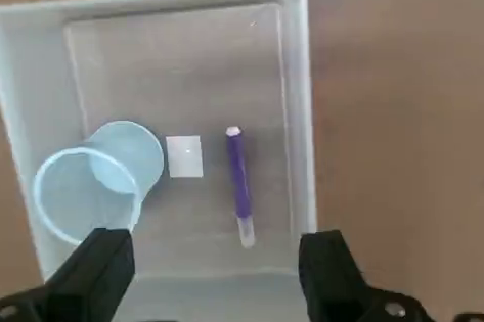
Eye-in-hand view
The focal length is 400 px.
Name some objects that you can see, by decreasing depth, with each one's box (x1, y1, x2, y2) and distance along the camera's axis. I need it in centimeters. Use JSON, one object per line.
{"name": "light blue plastic cup", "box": [33, 121, 165, 245], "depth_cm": 42.3}
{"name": "purple marker", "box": [226, 127, 255, 248], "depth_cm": 40.4}

